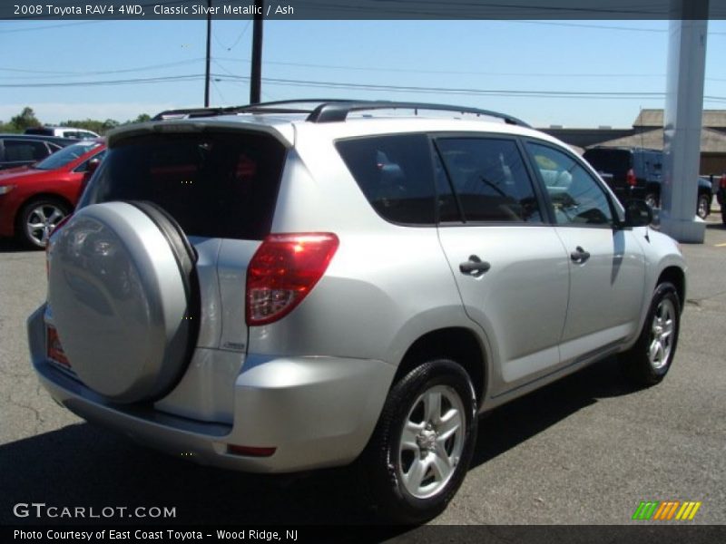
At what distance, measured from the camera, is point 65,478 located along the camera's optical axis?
13.0 feet

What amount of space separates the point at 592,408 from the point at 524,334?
147cm

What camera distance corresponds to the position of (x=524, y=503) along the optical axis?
373cm

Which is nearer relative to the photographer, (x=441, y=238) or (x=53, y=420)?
(x=441, y=238)

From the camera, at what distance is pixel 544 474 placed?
406 centimetres

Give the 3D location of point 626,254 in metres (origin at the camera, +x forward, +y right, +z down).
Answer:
(4.95, 1.67, -0.11)

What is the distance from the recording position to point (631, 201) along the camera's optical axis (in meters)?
5.23

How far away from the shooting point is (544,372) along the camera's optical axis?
4262 mm

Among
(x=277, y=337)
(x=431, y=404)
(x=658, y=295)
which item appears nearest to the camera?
(x=277, y=337)

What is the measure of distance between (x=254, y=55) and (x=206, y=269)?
1834cm

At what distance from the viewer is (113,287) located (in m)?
3.04

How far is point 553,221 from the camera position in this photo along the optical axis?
4.40m

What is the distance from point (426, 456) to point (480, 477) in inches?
26.3

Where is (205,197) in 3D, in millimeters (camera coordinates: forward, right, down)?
(3242, -654, -311)

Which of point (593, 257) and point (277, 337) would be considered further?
point (593, 257)

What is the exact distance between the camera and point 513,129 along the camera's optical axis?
4.41 m

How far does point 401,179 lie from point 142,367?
140cm

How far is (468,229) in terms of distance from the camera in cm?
373

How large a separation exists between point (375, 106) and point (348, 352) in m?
1.35

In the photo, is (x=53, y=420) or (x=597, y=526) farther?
(x=53, y=420)

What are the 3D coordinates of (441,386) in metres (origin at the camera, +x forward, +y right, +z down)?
(3.50, 0.35, 0.51)

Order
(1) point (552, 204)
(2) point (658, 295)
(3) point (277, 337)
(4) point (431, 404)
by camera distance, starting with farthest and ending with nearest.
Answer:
(2) point (658, 295)
(1) point (552, 204)
(4) point (431, 404)
(3) point (277, 337)

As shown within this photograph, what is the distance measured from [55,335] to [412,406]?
5.74 feet
